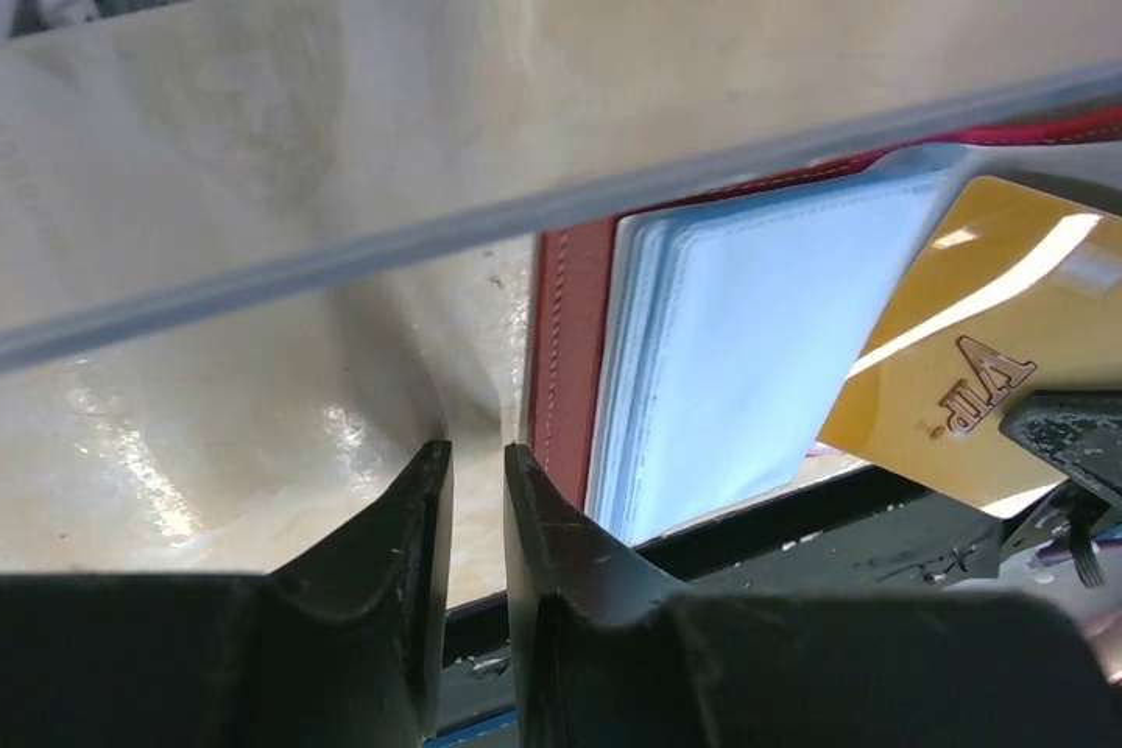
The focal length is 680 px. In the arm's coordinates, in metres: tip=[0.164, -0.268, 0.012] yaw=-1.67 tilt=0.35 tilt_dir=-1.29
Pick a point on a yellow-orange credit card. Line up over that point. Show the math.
Yellow-orange credit card: pixel (999, 323)
Spot straight below the gripper: (466, 448)
Offset right in the image: about 0.112 m
Offset up in the image: about 0.027 m
Image right, in the arm's axes = (cos(yaw), sin(yaw)) = (cos(-1.67), sin(-1.67)) = (-0.099, -0.995)
Image up, in the arm's axes = (-sin(yaw), cos(yaw)) = (0.995, -0.099)
Move = offset right * image right + offset up * image up = 0.112 * (-0.099, -0.995) + 0.027 * (0.995, -0.099) = (0.016, -0.114) m
New position = tip + move = (0.164, -0.268) + (0.016, -0.114) = (0.180, -0.382) m
Distance to move = sqrt(0.016^2 + (-0.114)^2) = 0.115 m
Lined up already (within 0.02 m)? 0.115 >= 0.02, so no
